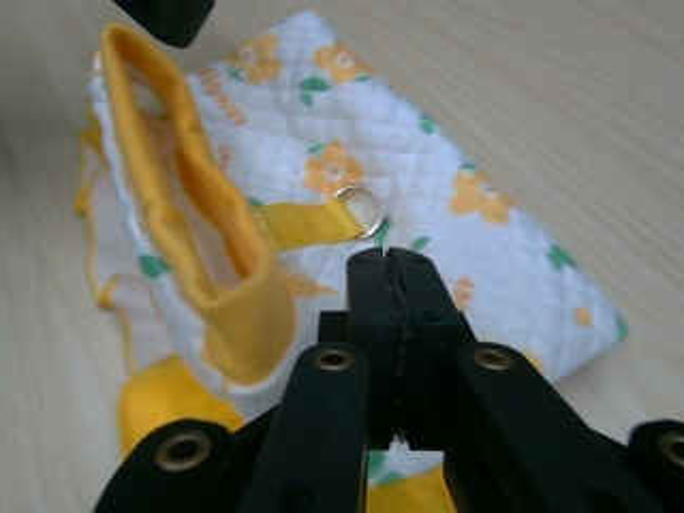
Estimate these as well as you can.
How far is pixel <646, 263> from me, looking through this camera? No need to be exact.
That's 20 centimetres.
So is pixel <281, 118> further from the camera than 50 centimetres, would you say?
no
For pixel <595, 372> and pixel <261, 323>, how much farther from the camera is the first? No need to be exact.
The gap is 7 centimetres.
